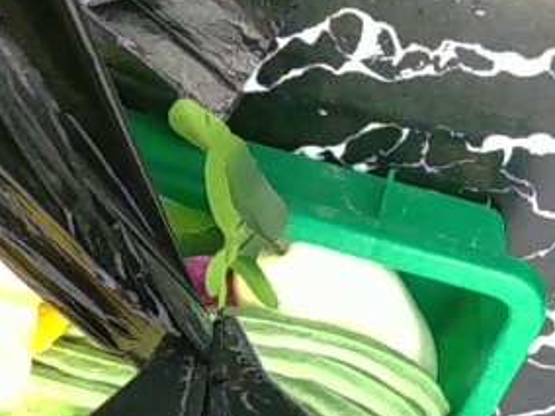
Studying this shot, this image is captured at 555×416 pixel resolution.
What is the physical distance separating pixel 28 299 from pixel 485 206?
185 mm

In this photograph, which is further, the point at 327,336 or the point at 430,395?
the point at 430,395

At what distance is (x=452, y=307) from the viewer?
32.0cm

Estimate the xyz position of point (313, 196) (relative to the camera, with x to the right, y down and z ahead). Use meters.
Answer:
(0.013, -0.004, 0.292)

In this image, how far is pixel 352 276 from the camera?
11.16 inches

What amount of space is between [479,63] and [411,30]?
28 millimetres

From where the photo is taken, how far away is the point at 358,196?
0.299 m

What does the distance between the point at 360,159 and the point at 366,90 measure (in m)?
0.032

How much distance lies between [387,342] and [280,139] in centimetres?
9.6

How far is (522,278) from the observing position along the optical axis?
262mm

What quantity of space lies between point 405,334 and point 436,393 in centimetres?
2.5

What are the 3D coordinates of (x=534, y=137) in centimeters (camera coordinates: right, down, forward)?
(9.7, -2.6, 29.8)

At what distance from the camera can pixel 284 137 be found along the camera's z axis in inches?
12.78

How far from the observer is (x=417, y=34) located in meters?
0.286

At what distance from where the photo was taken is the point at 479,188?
1.036 feet

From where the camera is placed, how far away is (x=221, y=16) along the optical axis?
29.2cm

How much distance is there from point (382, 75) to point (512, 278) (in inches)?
3.61

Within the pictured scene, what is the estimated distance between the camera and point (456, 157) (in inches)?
12.22

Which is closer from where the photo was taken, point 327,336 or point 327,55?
point 327,336

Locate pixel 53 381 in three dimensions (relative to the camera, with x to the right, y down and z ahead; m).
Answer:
(-0.089, 0.069, 0.295)
